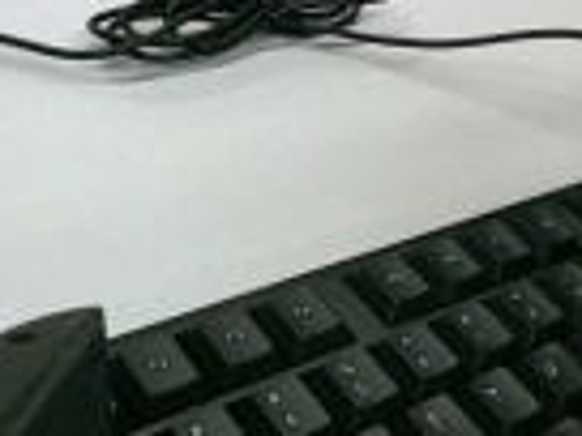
Distance from pixel <353, 138> to pixel <228, 126>? Measure in inches. Tell me briefly.

The vector from pixel <228, 126> to pixel <353, 138> has a length of 1.7 in.

Distance from pixel <151, 121> to pixel <49, 224>? Measure in inches. Tell me briefly.

The vector from pixel <49, 224> to pixel <151, 121> has a length of 2.4 in.

Distance from pixel <258, 258> to pixel <383, 327>? Measure in inches. Tell me briefly.

The vector from pixel <383, 327> to pixel <258, 258> has a length of 2.1 in.

Say the depth of pixel <228, 126>. Measure in inches. Tell me briefly.

In camera coordinates, pixel <228, 126> has a depth of 12.3 in.

15 in: is pixel <383, 327> farther than that from the camera? (yes/no)

No.

When you look at this picture and think about how far things are from the camera, which would you say is nearer, pixel <151, 121> or pixel <258, 258>? Tell me briefly.

In the comparison between pixel <151, 121> and pixel <258, 258>, the closer to the camera is pixel <258, 258>.

Which is closer: pixel <224, 126>, pixel <49, 224>? Tell me briefly.

Comparing pixel <224, 126> and pixel <49, 224>, the smaller distance from the camera belongs to pixel <49, 224>.

Please tell me the depth of pixel <353, 138> as seen from the camera. Measure in inches. Tell me briefly.

In camera coordinates, pixel <353, 138> has a depth of 12.7 in.

